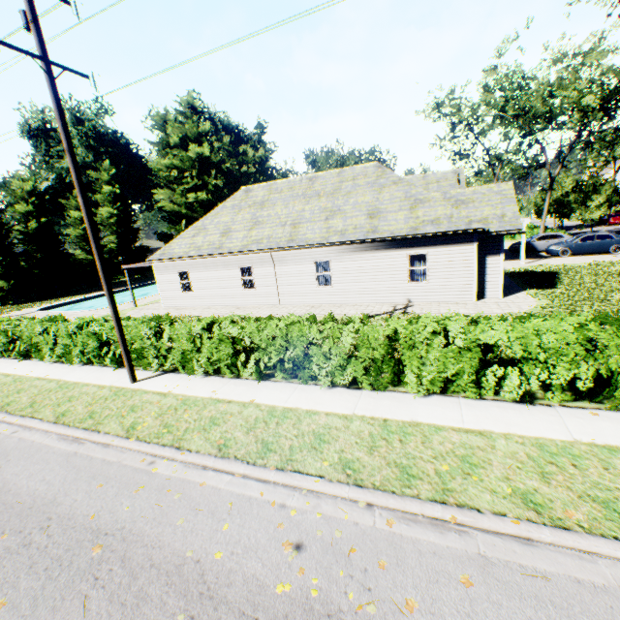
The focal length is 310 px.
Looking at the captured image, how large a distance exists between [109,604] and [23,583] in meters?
1.46

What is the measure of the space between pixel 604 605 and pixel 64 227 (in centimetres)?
6692

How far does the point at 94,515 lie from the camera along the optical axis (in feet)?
17.0

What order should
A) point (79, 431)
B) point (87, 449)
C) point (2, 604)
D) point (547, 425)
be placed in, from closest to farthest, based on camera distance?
point (2, 604), point (547, 425), point (87, 449), point (79, 431)

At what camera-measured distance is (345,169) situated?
797 inches

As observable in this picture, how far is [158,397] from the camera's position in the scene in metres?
8.79

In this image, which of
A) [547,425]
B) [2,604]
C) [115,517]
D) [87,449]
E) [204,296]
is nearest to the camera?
[2,604]

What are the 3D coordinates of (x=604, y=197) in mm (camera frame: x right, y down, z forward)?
(27297, -10478, 28781)

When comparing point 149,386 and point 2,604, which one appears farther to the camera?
point 149,386

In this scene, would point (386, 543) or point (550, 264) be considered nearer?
point (386, 543)

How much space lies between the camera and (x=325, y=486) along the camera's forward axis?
5.09 m

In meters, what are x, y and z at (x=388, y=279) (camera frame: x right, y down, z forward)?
(4.12, -1.59, 16.17)

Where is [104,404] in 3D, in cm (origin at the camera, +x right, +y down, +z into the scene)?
(-582, 267, 876)

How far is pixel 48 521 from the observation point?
517 cm

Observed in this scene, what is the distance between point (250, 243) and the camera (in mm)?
18781

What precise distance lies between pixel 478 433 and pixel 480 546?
2.24 meters

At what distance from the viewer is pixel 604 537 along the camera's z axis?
3.85m

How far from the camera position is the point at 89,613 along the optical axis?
3762 millimetres

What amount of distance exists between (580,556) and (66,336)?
50.1ft

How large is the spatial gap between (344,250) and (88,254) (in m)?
39.1

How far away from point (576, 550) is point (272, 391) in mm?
6312

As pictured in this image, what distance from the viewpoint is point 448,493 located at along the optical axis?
15.4 feet

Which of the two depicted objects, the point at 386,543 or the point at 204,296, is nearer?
the point at 386,543
